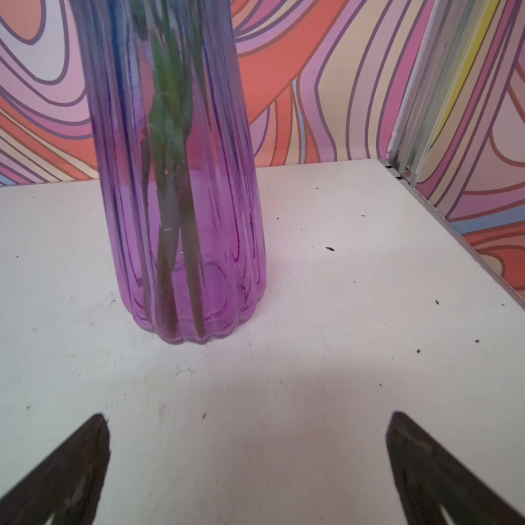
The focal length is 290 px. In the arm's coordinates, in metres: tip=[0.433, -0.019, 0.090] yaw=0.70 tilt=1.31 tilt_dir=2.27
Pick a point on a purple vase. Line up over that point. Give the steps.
Purple vase: pixel (159, 50)
Where the gripper would land: (242, 495)
Gap right in the image ≈ -0.029 m
Gap up in the image ≈ 0.096 m
Image right, in the arm's axes = (cos(yaw), sin(yaw)) = (cos(0.70), sin(0.70)) = (0.765, 0.644)
Image up, in the arm's axes = (-sin(yaw), cos(yaw)) = (-0.644, 0.765)
Move = gap right × image right + gap up × image up = -0.029 × (0.765, 0.644) + 0.096 × (-0.644, 0.765) = (-0.084, 0.055) m
New position = tip + move = (0.433, -0.019) + (-0.084, 0.055) = (0.349, 0.036) m
Length of the move = √((-0.084)² + 0.055²) = 0.100 m
Lined up to begin with (within 0.02 m)? 0.100 ≥ 0.02, so no
